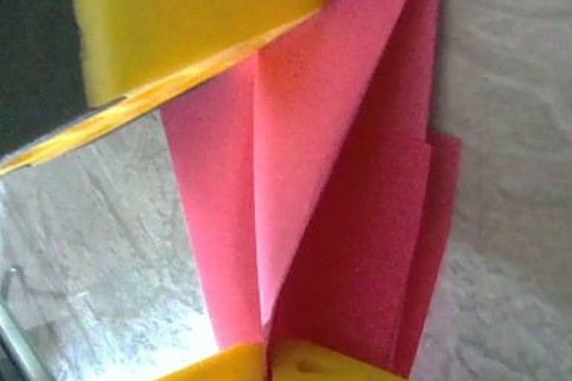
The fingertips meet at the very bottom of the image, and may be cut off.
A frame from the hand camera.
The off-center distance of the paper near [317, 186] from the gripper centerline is 0.8 cm right.
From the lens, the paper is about 9.4 cm away.
